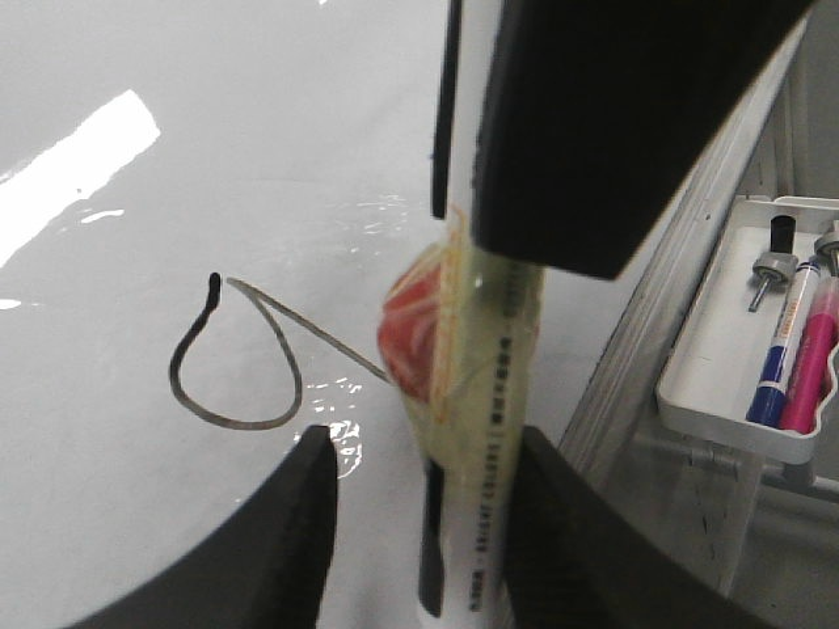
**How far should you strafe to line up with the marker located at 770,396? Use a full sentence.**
The left/right gap between the gripper fingers and the marker located at 770,396 measures 0.212 m to the right.

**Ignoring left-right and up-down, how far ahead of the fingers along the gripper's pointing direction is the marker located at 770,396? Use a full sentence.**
Counting only the direction the gripper points, the marker located at 770,396 is ahead of the jaw tips by 0.241 m.

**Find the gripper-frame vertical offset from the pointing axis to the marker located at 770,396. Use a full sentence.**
For the arm to point straight at the marker located at 770,396, its up/down shift in the gripper's own frame is 0.124 m down.

